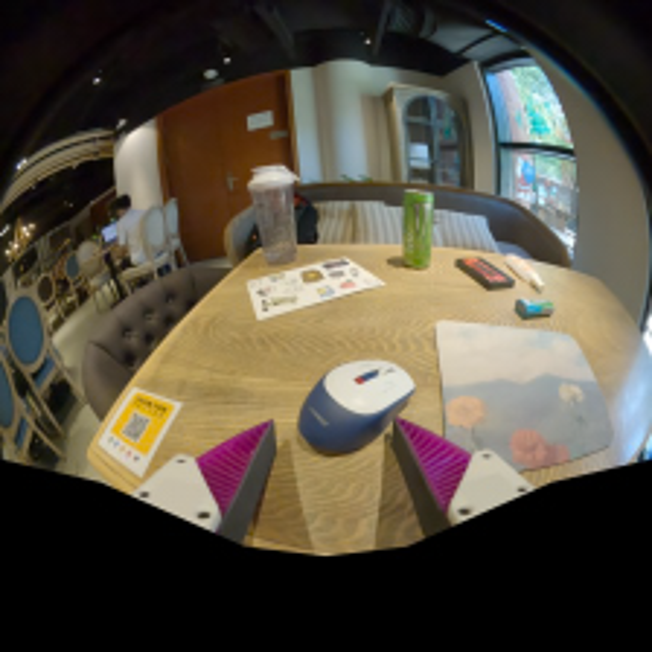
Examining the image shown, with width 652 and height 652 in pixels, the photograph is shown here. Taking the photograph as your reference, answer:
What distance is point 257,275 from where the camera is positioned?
1.691ft

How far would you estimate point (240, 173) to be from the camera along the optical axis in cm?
270.4

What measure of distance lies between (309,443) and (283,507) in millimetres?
62

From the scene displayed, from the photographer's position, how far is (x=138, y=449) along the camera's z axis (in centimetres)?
18.5

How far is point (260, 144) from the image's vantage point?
2.497 metres

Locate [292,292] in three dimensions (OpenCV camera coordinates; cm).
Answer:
(-5.8, -5.6, 43.0)

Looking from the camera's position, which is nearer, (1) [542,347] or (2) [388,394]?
(2) [388,394]

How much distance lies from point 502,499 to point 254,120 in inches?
141.32

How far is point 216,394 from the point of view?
0.831ft

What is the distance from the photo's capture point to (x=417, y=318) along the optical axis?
1.102ft

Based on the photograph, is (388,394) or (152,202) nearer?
(388,394)

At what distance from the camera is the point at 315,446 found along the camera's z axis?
19.0 centimetres

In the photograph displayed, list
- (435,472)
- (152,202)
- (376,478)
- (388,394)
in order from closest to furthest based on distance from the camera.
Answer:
(435,472) → (376,478) → (388,394) → (152,202)

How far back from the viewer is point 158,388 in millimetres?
261

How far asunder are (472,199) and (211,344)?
5.335 feet

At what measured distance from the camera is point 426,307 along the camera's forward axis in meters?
0.357

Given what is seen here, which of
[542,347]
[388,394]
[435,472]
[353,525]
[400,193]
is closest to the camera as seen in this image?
[435,472]

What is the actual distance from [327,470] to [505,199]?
5.930ft

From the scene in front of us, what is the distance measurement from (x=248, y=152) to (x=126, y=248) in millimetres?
1884

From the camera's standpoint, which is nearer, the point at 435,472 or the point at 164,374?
the point at 435,472

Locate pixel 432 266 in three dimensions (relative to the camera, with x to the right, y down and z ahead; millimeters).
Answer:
(217, -122, 483)

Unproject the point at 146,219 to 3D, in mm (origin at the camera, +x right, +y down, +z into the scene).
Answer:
(-1806, -1063, 1907)

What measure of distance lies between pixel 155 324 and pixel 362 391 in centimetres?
72.4
